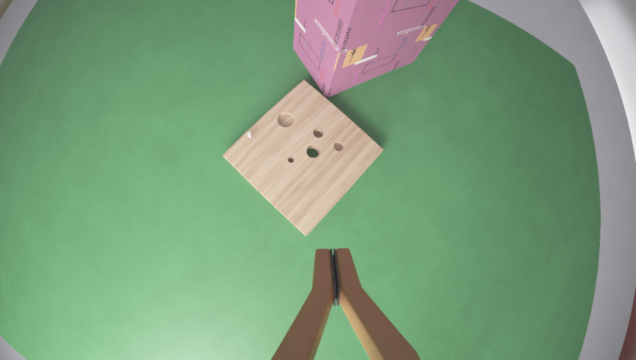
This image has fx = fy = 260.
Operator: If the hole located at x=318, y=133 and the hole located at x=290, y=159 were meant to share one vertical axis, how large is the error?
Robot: 52 millimetres.
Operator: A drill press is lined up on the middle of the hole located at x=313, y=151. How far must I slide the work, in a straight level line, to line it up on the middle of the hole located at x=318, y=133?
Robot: 27 millimetres.
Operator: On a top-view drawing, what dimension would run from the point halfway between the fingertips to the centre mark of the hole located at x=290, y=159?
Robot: 104 millimetres.
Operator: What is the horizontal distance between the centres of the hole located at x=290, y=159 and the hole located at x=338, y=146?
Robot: 66 millimetres.
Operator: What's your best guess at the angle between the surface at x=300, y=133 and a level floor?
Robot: 0°.
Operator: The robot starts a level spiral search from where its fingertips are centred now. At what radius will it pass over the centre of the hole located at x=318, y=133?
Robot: 140 millimetres.
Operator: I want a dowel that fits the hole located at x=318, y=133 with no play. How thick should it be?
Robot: 14 millimetres.
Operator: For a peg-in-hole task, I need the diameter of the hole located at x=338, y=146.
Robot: 13 millimetres.
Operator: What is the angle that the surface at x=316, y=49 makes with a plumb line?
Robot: 0°.
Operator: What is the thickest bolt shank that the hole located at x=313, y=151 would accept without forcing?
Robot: 17 millimetres.
